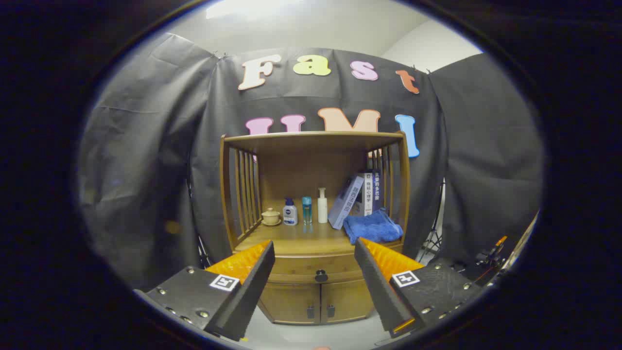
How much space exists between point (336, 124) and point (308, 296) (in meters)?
0.908

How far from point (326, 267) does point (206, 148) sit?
860mm

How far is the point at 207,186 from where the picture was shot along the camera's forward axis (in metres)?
0.716

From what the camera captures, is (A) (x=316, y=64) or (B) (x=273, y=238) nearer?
(B) (x=273, y=238)

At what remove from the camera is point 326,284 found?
1.381ft

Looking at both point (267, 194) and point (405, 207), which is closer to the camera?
point (405, 207)

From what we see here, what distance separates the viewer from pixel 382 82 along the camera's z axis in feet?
2.603

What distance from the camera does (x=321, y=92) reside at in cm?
77.7

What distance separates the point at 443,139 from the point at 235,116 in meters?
1.388

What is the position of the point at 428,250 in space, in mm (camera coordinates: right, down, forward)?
(958, 663, 946)

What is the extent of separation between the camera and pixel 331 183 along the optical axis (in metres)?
0.799

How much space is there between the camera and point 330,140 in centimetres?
49.4

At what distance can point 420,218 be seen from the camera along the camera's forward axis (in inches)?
34.15

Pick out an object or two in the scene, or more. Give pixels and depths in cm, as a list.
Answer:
- dark round knob (321, 276): 40.6 cm
- crumpled blue cloth (372, 226): 48.0 cm
- tan lidded cup (270, 216): 67.7 cm
- small slatted-sided cabinet (313, 228): 65.1 cm

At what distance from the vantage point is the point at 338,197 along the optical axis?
2.470 ft

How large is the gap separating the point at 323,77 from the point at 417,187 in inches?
38.02

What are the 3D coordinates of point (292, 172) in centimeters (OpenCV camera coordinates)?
(-10.9, -4.9, 78.4)

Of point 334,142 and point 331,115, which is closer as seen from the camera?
point 334,142
